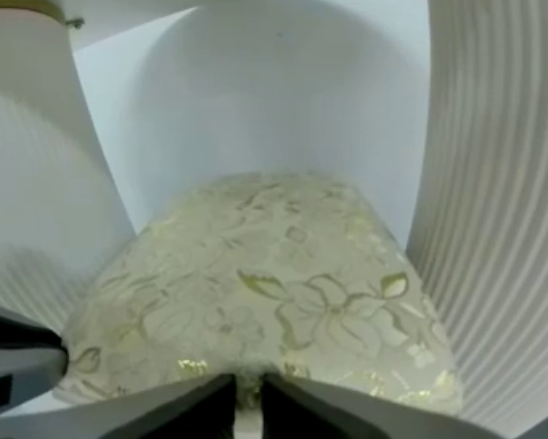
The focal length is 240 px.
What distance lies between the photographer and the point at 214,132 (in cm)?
49.5

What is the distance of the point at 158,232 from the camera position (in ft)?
0.591

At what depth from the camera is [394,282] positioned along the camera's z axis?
5.18 inches

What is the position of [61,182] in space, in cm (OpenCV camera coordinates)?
(-25.3, -5.3, 23.2)

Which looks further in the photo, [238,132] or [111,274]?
[238,132]

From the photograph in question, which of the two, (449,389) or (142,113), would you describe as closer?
(449,389)

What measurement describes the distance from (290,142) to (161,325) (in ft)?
1.417

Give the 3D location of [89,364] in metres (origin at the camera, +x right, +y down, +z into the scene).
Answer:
(-0.110, 0.084, 0.104)

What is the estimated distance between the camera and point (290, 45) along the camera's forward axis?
0.395m

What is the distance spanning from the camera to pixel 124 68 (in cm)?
44.0

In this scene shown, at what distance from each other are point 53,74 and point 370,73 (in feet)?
1.549

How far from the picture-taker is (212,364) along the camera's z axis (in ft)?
0.339

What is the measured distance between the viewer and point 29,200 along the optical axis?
0.621ft

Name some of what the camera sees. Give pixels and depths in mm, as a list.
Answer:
- stool (272, 282): 132 mm

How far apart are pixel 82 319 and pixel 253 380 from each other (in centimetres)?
11.9

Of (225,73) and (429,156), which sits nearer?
(429,156)

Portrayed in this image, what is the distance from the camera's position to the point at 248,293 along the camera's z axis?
0.419 ft

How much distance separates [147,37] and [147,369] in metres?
0.577
